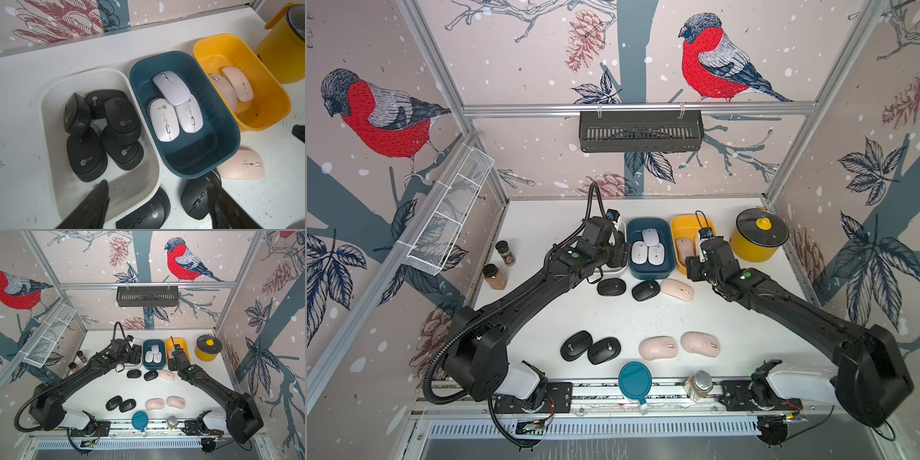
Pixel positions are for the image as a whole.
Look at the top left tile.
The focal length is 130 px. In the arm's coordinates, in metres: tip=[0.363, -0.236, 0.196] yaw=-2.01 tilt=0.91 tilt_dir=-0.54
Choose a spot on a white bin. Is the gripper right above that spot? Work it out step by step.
White bin: at (44, 95)
Where the gripper would land: (146, 179)
Error right in the picture ≈ -0.189 m
Error up in the picture ≈ 0.130 m
Picture right, in the arm's axes = (cos(yaw), sin(yaw)) = (cos(-2.01), sin(-2.01)) = (-0.425, -0.905)
Picture up, in the arm's axes = (-sin(yaw), cos(yaw)) = (0.905, -0.425)
Move = error right × picture right + error up × picture up = -0.189 × (-0.425, -0.905) + 0.130 × (0.905, -0.425) = (0.198, 0.116) m
Target = tip + move = (0.363, -0.236) + (0.198, 0.116) = (0.561, -0.120) m
Distance to move = √(0.198² + 0.116²) = 0.229 m
Lined up (within 0.02 m)? 0.229 ≥ 0.02, so no
